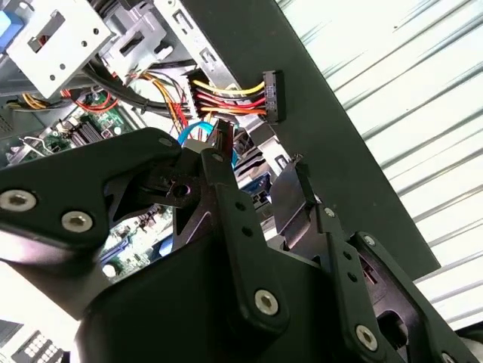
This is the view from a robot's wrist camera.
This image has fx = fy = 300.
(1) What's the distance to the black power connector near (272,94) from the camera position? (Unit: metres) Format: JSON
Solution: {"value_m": 0.139}
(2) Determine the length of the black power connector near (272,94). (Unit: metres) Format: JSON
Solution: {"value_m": 0.024}
